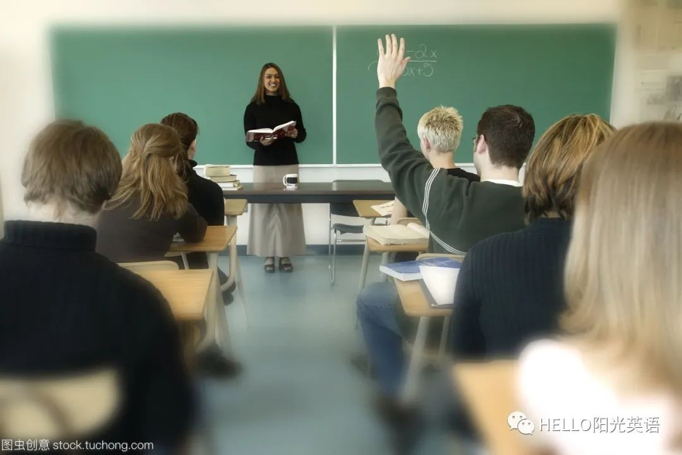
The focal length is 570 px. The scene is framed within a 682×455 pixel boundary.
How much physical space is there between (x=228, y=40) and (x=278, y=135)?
1067 millimetres

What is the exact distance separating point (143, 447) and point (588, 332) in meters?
0.89

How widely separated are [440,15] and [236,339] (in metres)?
3.24

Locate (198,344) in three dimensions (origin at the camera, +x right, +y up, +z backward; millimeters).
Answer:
(-546, -451, -2197)

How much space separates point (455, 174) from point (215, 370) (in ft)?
4.82

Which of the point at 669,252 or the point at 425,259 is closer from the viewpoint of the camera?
the point at 669,252

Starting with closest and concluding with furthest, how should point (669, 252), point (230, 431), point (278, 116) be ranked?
point (669, 252)
point (230, 431)
point (278, 116)

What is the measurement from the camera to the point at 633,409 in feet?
2.49

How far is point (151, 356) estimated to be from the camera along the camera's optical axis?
112 centimetres

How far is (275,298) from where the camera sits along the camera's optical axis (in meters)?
3.92

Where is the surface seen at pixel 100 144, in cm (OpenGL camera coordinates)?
(-51, 17, -121)

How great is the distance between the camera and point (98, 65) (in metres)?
4.80

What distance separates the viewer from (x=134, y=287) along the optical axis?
108 centimetres

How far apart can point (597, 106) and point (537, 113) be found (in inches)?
21.2

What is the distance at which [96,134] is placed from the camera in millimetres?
1221

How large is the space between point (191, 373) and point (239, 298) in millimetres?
2622

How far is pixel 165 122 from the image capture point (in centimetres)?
293

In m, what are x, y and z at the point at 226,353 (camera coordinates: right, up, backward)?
(-0.59, -0.65, -2.94)

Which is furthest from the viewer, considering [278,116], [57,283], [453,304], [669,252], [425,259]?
[278,116]

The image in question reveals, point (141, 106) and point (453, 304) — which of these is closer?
point (453, 304)

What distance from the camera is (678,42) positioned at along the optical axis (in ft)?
15.8

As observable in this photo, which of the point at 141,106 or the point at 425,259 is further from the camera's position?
the point at 141,106

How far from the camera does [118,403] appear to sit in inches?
44.6
